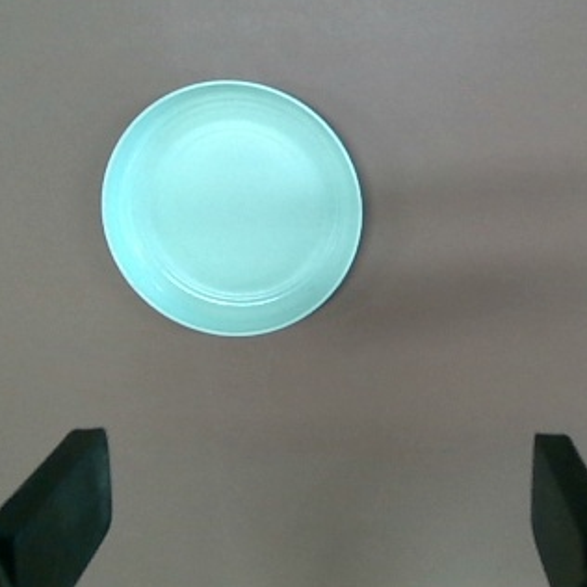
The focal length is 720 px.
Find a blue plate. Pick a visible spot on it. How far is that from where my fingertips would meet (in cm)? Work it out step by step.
Where the fingertips would meet: at (328, 452), depth ≈ 16.4 cm
Blue plate: at (233, 205), depth ≈ 56.3 cm
Ahead = object depth − fingertip depth = 56.3 − 16.4 = 39.9 cm
Right of the fingertips ≈ -10.1 cm
Down from the fingertips ≈ -4.8 cm
Straight-line distance = √(ahead² + right² + down²) = √(39.9² + (-10.1)² + (-4.8)²) = 41.4 cm
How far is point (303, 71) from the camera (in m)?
0.55
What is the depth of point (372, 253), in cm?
57.2
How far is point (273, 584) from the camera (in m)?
0.62
